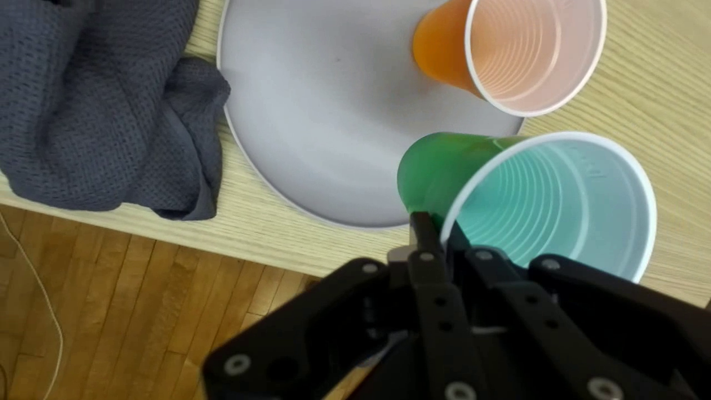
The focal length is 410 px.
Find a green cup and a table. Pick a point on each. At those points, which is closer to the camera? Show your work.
Green cup: at (522, 200), depth: about 22.4 cm
Table: at (250, 228), depth: about 35.8 cm
Depths: 22.4 < 35.8
Answer: green cup
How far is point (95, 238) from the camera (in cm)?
125.6
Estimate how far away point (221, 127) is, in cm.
32.5
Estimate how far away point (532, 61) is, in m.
0.287
